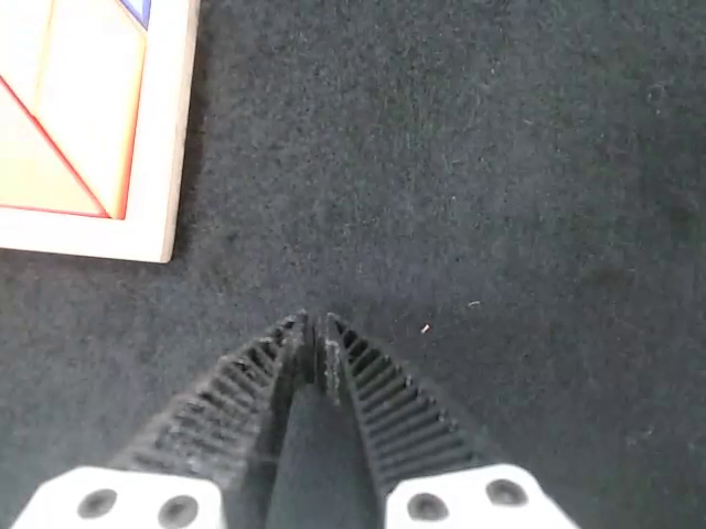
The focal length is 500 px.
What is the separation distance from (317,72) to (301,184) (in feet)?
0.105

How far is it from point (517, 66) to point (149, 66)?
0.101 metres

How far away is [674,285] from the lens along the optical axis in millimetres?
136

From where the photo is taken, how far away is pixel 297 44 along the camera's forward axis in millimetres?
140

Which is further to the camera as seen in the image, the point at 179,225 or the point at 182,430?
the point at 179,225

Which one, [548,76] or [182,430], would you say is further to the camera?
[548,76]

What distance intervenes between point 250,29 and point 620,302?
126mm

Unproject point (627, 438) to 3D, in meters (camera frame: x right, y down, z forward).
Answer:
(0.075, 0.048, 0.134)

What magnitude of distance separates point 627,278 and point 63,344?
0.152 metres

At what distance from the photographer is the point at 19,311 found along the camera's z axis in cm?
13.2

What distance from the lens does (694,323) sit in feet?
0.448

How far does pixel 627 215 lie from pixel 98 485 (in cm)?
13.8

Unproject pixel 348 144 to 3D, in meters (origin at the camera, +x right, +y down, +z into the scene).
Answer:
(0.000, -0.031, 0.138)

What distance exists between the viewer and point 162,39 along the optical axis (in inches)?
5.31

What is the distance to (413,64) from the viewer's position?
0.140m

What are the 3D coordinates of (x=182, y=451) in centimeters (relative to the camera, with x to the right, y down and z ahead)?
(-2.7, 3.2, 8.3)

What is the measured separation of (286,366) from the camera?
4.23 inches

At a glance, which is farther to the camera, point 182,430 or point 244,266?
point 244,266

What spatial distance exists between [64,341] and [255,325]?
0.163 ft

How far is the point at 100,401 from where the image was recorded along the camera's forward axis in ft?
0.430

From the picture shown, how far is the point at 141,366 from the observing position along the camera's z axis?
132 millimetres
